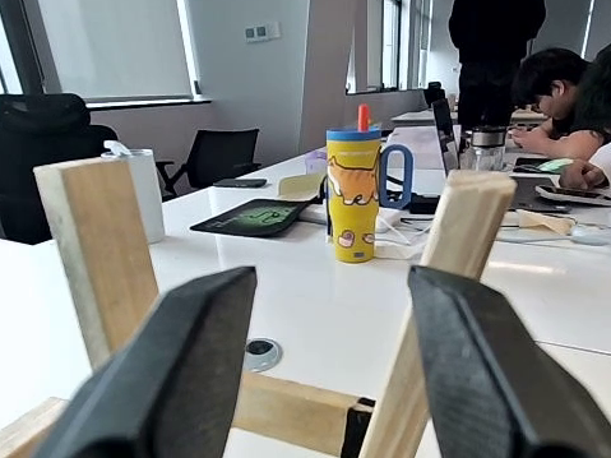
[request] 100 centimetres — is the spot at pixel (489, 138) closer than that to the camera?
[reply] yes
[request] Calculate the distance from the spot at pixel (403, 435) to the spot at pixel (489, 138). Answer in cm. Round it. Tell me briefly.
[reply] Looks like 74 centimetres.
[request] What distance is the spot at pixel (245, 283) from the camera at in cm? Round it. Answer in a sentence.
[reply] It's about 9 centimetres away.
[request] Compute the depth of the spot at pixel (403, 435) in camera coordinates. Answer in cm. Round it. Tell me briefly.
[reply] Depth: 12 centimetres.
